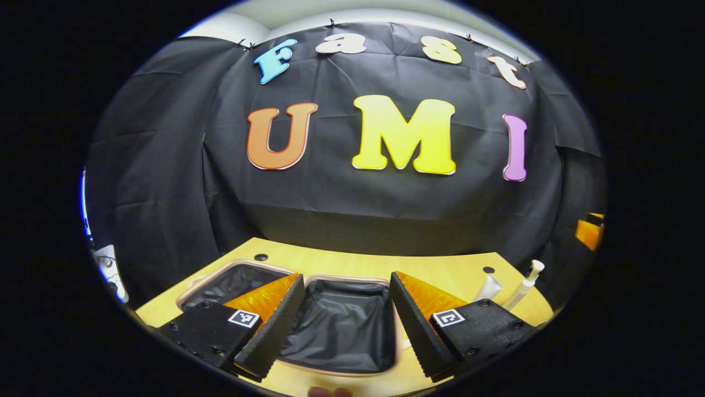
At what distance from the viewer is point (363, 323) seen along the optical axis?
0.268m

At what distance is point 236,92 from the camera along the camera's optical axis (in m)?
0.515

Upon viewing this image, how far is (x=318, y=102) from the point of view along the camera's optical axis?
507 mm

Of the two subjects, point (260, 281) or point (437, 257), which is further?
point (437, 257)

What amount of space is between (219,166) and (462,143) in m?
0.924

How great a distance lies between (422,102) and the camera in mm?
460

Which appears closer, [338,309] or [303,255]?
[338,309]

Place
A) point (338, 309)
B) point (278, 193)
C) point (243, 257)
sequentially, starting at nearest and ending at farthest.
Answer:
point (338, 309), point (243, 257), point (278, 193)

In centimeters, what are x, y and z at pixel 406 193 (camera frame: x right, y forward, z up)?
(16.8, 52.3, 2.6)

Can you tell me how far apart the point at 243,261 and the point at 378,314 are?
1.218 feet

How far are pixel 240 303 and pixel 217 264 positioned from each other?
485 millimetres

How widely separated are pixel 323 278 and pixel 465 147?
23.90 inches

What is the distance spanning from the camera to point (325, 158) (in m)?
0.538

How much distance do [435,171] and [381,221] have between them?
0.253 meters

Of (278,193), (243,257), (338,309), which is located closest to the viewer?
(338,309)

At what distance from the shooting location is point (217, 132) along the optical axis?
20.95 inches

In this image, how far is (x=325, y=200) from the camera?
56.2 cm

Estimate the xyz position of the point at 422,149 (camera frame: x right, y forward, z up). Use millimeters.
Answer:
(220, 491, 181)

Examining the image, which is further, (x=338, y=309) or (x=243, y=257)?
(x=243, y=257)

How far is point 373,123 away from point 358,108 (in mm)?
79

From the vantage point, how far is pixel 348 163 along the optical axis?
531 mm

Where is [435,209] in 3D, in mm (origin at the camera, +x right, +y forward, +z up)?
(269, 518, -32)

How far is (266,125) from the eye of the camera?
1.781 ft
